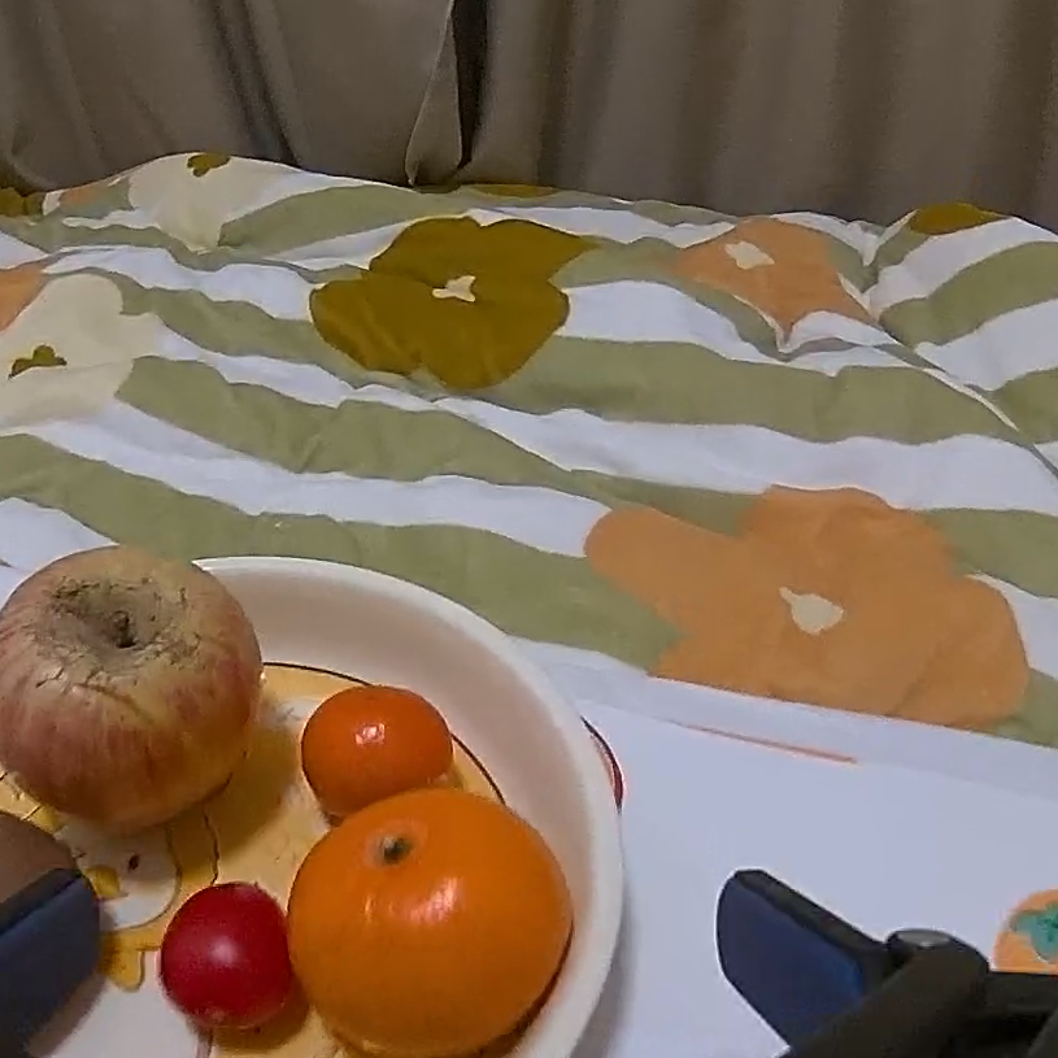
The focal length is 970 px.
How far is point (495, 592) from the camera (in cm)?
57.2
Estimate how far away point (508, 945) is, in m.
0.175
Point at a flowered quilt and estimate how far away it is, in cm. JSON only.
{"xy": [906, 469], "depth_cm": 60.3}
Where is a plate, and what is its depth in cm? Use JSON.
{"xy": [330, 627], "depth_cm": 27.5}
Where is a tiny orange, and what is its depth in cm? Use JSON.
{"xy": [373, 744], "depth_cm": 22.7}
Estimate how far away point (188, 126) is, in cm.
117.6
